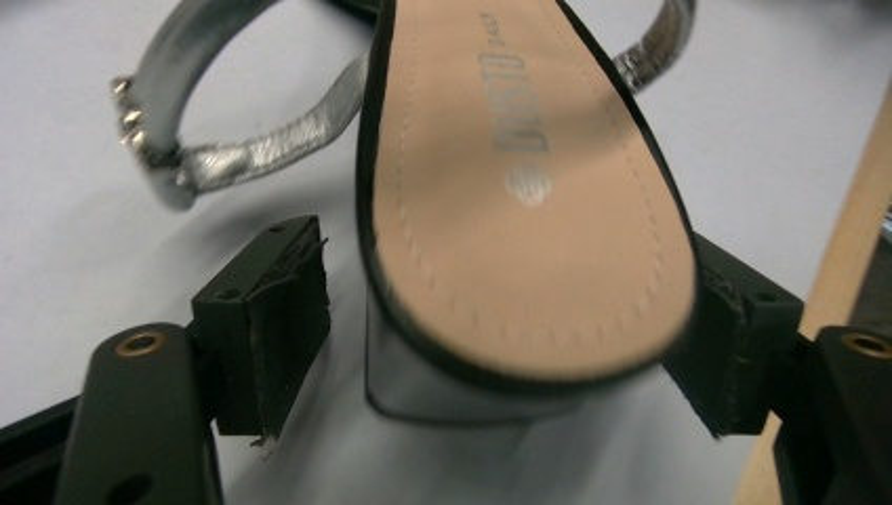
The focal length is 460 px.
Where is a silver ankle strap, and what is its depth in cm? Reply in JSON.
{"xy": [190, 171], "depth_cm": 9.8}
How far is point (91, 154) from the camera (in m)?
0.119
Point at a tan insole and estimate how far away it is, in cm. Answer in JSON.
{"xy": [537, 257], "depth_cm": 6.4}
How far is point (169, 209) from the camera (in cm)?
11.4
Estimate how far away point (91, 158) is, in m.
0.119
